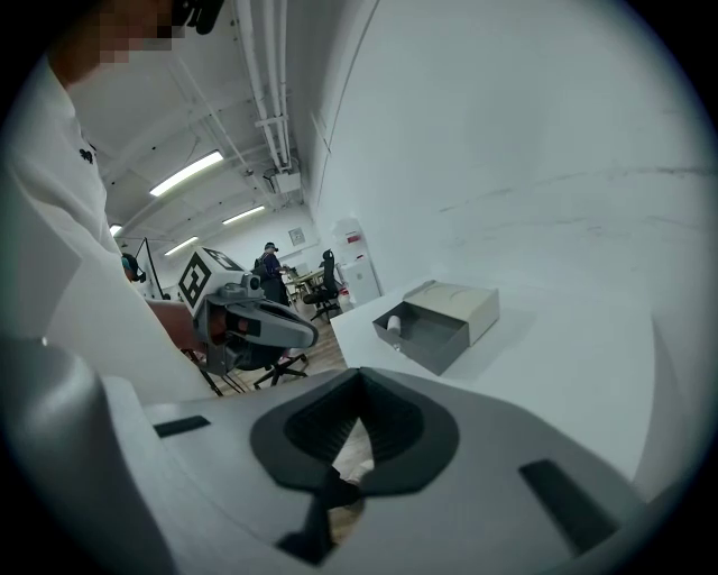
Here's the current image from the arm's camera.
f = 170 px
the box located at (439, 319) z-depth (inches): 16.1
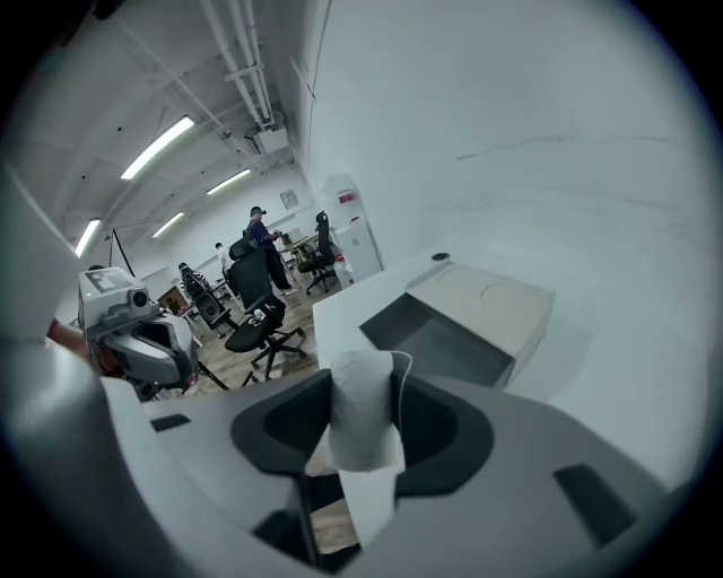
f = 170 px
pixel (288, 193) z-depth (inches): 174.2
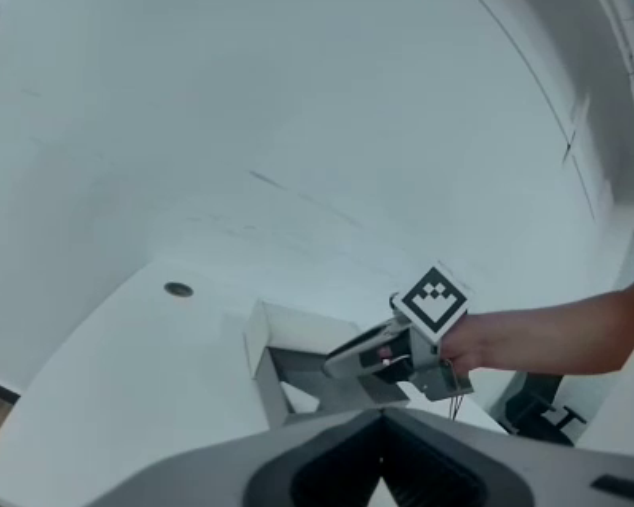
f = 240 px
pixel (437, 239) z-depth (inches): 30.8
